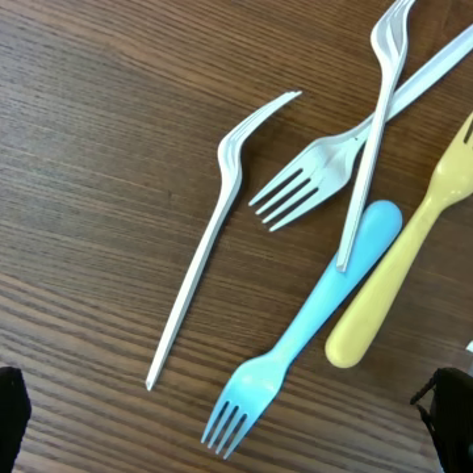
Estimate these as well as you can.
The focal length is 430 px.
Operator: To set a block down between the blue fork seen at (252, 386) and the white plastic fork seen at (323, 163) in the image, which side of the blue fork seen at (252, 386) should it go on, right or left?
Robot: Right.
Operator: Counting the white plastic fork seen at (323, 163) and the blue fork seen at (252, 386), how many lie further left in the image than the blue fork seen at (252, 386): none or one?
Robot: None.
